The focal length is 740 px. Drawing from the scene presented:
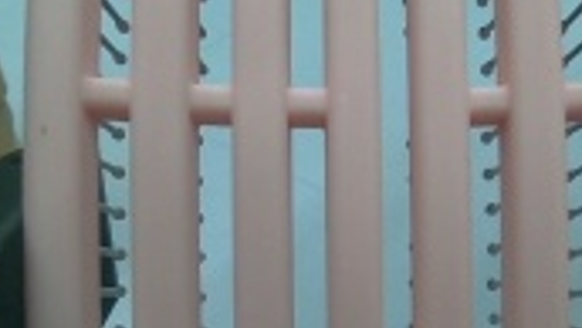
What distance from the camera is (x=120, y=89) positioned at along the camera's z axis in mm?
69

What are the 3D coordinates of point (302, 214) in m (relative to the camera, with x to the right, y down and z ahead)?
(0.005, 0.020, 0.279)

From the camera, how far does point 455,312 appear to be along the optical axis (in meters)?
0.067

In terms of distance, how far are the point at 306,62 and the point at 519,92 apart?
0.309m

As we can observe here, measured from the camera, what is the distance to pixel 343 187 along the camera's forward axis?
0.067 meters

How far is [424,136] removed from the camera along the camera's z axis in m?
0.068

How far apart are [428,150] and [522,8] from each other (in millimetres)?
16

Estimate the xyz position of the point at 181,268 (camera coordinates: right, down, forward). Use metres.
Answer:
(-0.010, 0.010, 0.067)

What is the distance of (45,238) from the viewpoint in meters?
0.070

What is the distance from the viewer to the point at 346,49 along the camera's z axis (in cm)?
7.0

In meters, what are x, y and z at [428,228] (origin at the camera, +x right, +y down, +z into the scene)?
(0.013, 0.006, 0.068)

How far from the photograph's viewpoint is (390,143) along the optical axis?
0.317 metres

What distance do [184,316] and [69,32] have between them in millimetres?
28

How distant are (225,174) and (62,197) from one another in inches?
9.18

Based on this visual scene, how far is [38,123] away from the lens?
6.9 centimetres

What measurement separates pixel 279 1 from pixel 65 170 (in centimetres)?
2.5

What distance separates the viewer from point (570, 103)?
6.8cm
